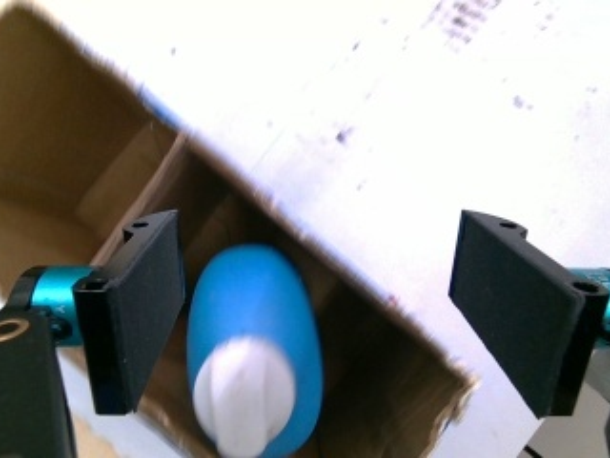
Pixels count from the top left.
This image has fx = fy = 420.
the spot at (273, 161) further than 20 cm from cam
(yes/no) Yes
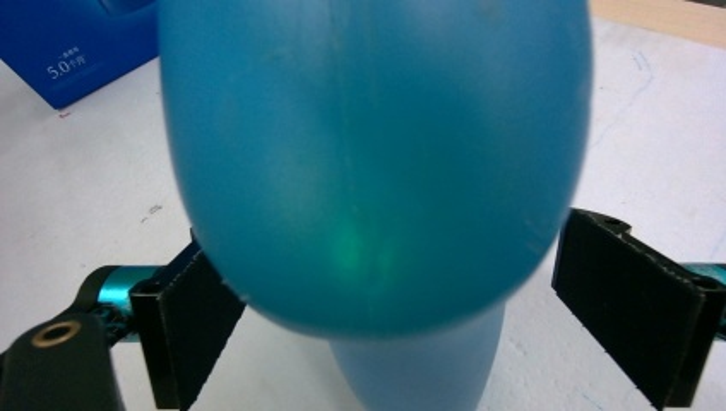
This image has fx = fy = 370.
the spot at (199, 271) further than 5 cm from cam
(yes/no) Yes
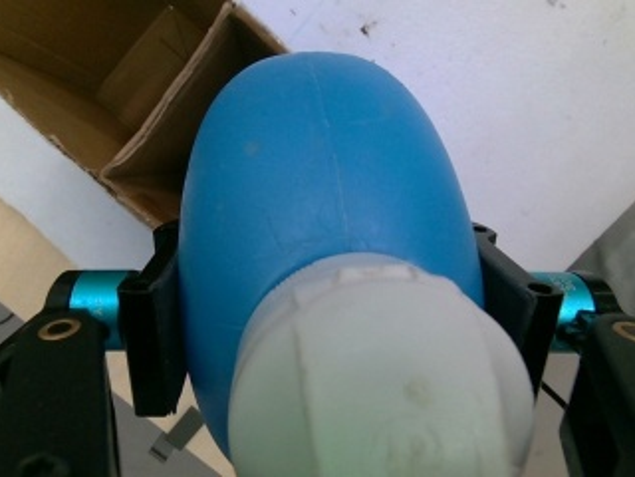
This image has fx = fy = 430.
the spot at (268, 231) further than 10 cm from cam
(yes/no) No
